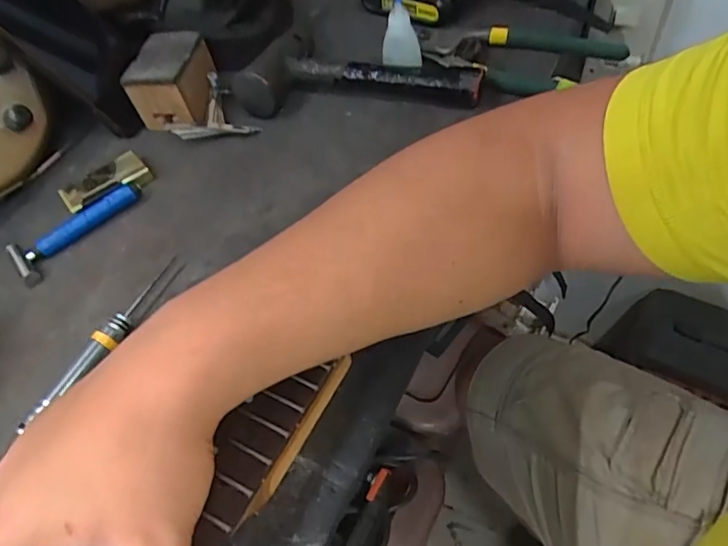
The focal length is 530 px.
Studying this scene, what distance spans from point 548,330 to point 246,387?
23.34 inches

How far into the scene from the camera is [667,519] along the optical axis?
420 millimetres

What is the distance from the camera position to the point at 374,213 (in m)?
0.289

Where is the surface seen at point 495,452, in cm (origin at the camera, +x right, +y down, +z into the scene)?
(13.8, 18.9, 55.9)

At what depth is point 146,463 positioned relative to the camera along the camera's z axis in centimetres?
23.1

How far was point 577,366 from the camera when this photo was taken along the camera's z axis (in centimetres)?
53.4

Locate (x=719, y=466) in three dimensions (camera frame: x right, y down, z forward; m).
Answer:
(0.284, 0.155, 0.427)

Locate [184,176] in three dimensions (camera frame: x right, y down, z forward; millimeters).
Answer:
(-150, -80, 443)

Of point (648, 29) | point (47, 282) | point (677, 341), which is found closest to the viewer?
point (47, 282)

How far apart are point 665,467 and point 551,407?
10.7 cm

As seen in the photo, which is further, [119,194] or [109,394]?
[119,194]

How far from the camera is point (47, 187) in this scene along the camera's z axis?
1.533 ft

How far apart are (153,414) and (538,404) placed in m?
0.396

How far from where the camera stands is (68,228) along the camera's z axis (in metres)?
0.410

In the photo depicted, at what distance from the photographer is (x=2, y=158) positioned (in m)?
0.443

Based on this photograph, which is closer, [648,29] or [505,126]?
[505,126]

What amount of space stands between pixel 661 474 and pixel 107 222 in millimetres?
492

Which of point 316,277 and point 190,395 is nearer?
point 190,395

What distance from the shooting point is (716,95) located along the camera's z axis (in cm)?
23.8

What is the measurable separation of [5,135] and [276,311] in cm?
34.1

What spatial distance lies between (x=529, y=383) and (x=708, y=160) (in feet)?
1.124

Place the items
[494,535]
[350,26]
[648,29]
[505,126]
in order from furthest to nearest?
1. [494,535]
2. [350,26]
3. [648,29]
4. [505,126]

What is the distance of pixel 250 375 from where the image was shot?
0.855 ft
